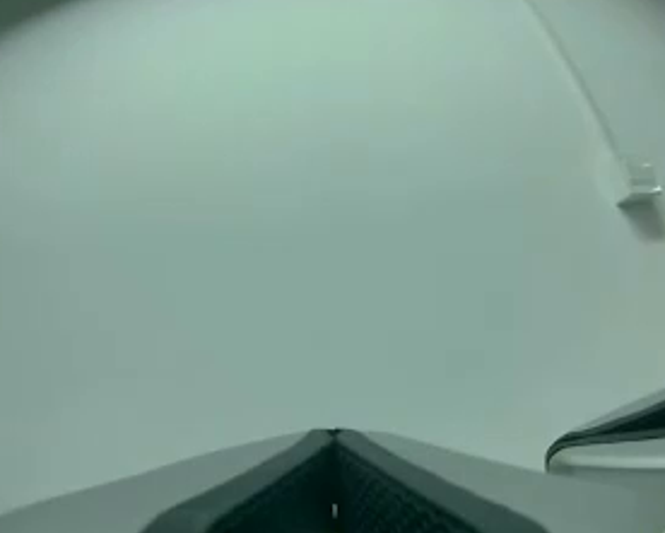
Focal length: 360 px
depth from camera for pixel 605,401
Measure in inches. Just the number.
18.7
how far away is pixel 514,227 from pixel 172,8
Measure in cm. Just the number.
86.0
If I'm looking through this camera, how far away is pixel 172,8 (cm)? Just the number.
68.4
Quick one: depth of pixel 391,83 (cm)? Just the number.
61.0
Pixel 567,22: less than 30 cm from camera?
No
